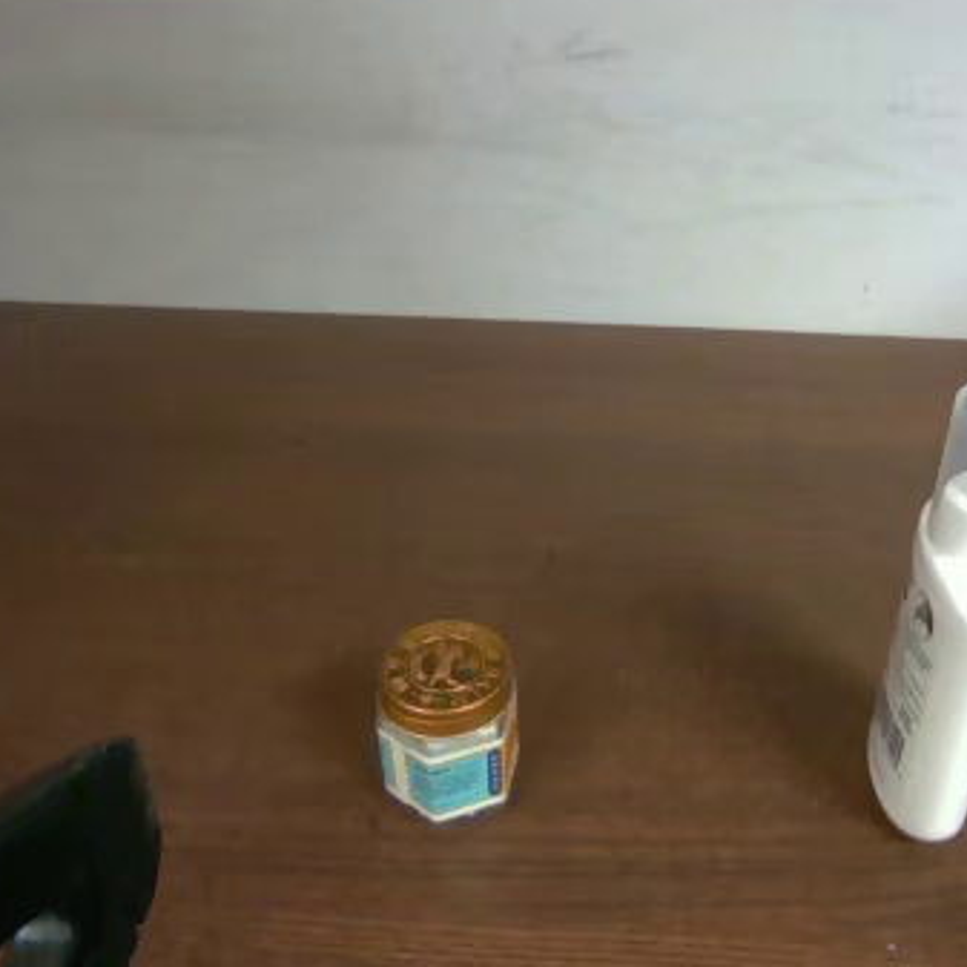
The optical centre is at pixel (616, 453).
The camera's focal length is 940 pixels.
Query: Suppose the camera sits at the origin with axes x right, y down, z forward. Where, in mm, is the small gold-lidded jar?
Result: [-48, 80, 266]
